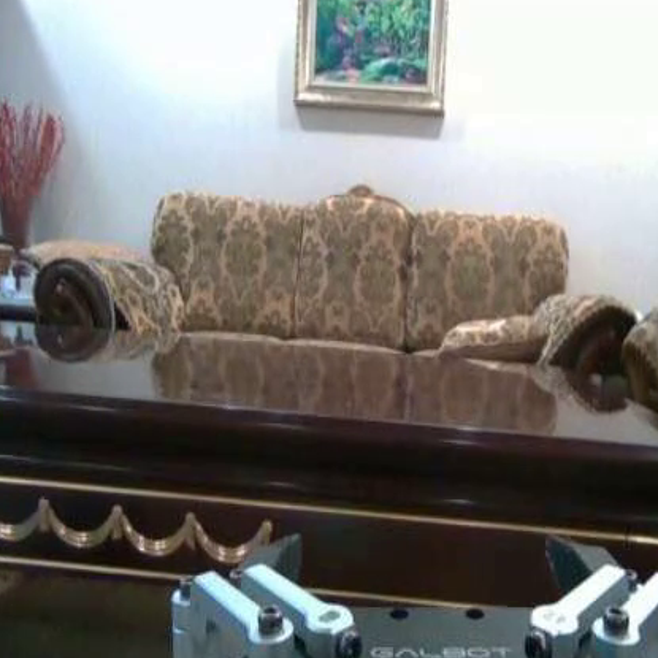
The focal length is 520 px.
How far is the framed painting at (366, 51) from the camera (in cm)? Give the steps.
True size ~ 76.3 cm
Endpoints: (297, 49), (444, 54)
Size in pixels = sqrt((444 - 297)**2 + (54 - 49)**2) = 147 px
Distance from the camera = focal length * true size / size in pixels = 520 * 76.3 / 147 = 269.9 cm
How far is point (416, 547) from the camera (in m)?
0.754
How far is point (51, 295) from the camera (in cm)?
195.1
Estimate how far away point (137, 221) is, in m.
2.808
